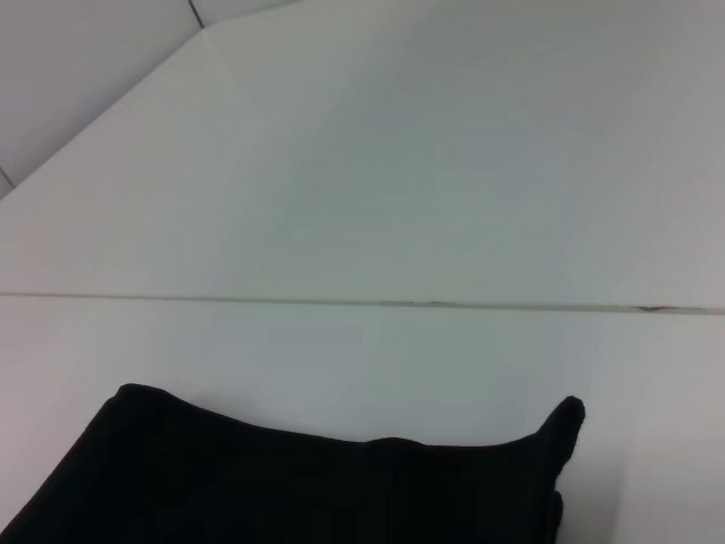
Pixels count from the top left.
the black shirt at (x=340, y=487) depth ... 30.0 centimeters.
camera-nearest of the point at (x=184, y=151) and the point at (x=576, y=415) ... The point at (x=576, y=415).
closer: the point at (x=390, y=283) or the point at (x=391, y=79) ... The point at (x=390, y=283).
